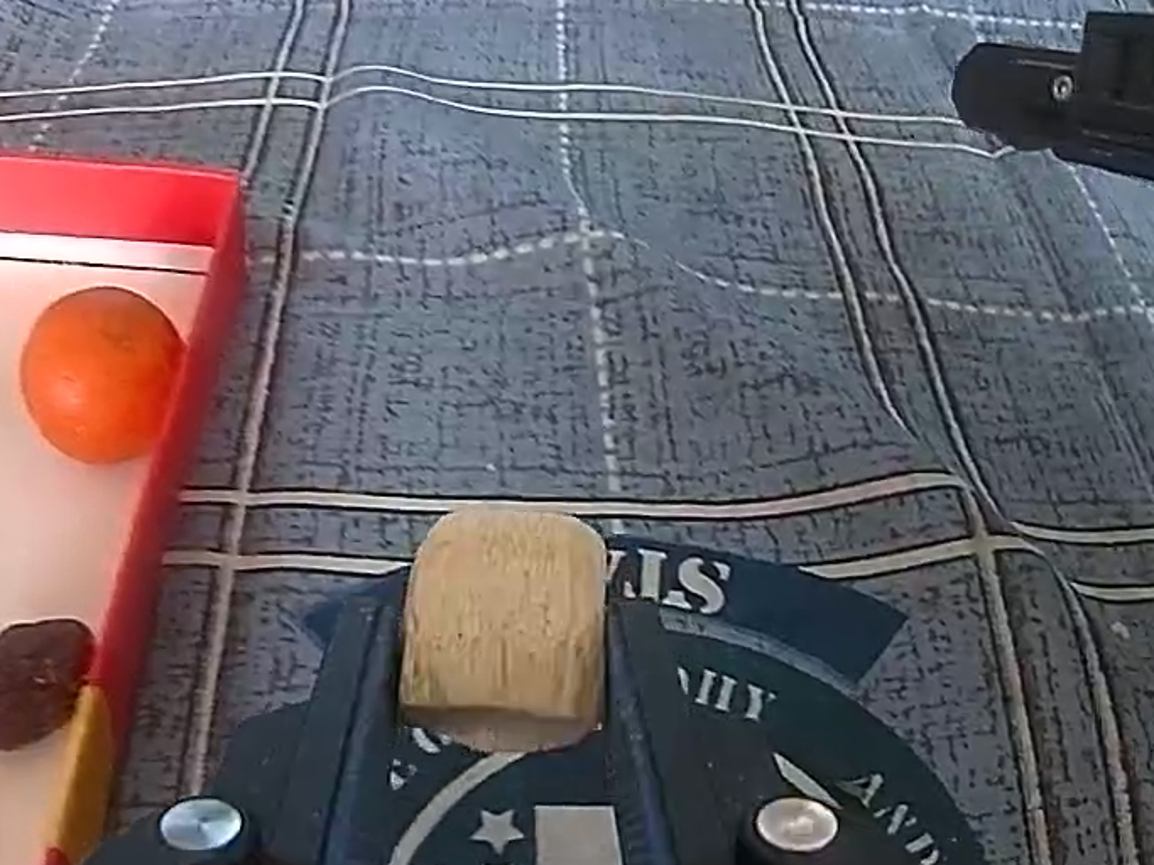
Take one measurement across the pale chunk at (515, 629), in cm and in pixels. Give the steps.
Real span ≈ 2.3 cm
Endpoints: (399, 624), (605, 634)
Span in the image = √((605 - 399)² + (634 - 624)²) = 206 px
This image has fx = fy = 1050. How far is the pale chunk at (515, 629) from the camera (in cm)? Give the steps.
Depth = focal length × real span / span in the image = 1050 × 2.3 / 206 = 11.7 cm
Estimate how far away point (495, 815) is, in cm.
15.0
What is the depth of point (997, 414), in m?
0.213
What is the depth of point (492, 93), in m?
0.294
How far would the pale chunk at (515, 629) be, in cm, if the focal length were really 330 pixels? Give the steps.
Depth = focal length × real span / span in the image = 330 × 2.3 / 206 = 3.7 cm
